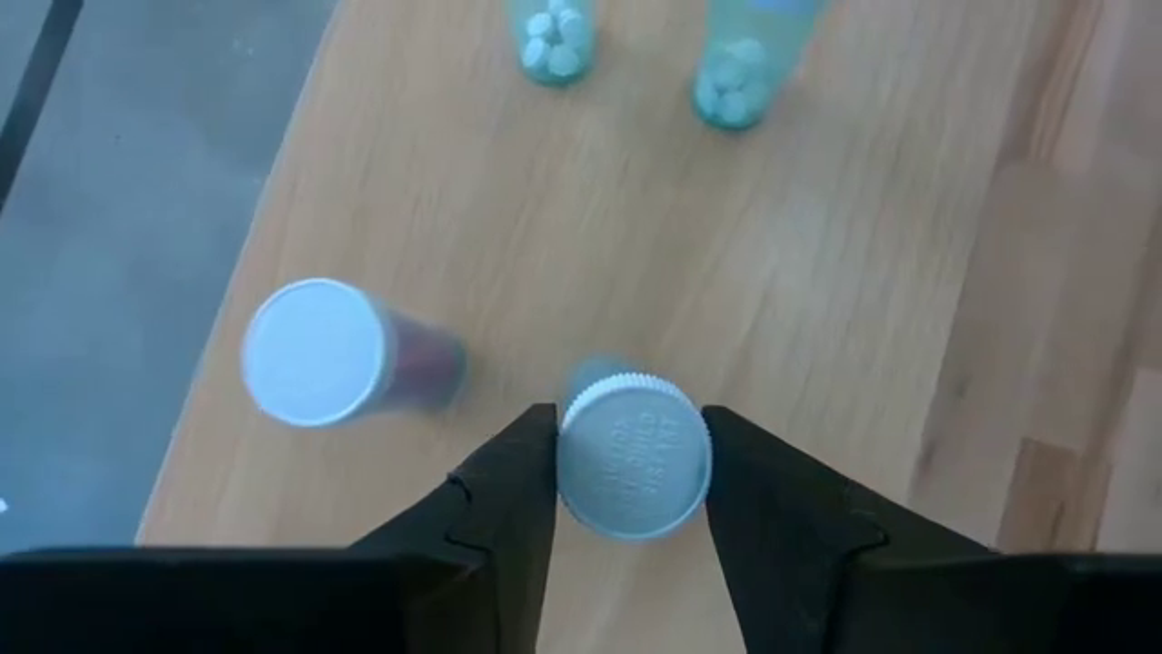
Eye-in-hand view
Input: Ignore everything else; how wide is the cap @ (636, 435)? Reply in plain English.
Output: Approximately 2.4 cm.
Input: Say which is nearer to the lens: the bottle @ (759, 29) or the cap @ (636, 435). Reply in plain English.
Output: The nearer one is the cap.
Input: What's the spatial distance between the cap @ (636, 435) and the bottle @ (759, 29)? Reply in plain English.
Output: The distance is about 9.6 cm.
